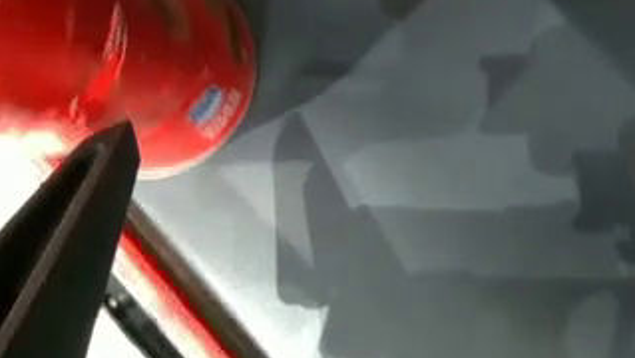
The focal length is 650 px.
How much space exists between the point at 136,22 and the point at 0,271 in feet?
0.198

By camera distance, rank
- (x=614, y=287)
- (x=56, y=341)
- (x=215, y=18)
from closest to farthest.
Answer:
(x=56, y=341)
(x=215, y=18)
(x=614, y=287)

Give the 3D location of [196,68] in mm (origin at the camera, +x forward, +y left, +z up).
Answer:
(162, 30, 28)

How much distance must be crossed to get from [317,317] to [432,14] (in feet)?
0.377

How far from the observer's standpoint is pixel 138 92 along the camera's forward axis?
0.457ft

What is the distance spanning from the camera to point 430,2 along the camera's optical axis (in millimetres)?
233

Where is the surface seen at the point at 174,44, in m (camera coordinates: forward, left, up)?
(0.147, 0.032, 0.031)

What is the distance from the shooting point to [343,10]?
9.25 inches

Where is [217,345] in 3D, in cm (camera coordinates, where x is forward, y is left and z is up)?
(22.5, 3.4, -5.6)

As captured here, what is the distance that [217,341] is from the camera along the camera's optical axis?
22.5 centimetres

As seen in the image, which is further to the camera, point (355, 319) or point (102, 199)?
point (355, 319)

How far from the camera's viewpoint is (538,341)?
21.7cm

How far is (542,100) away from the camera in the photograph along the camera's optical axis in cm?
22.6

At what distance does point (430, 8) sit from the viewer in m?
0.232

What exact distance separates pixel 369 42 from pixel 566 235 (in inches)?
3.81

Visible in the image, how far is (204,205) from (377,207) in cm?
6.0

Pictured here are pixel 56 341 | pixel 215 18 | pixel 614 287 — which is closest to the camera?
pixel 56 341

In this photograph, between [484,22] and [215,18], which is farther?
[484,22]

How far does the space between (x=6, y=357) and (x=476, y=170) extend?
0.177 meters

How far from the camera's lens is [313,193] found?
0.228 m

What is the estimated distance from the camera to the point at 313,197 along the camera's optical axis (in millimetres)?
228

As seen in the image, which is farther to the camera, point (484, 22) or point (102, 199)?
point (484, 22)

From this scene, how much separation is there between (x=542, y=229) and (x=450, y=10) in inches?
3.32
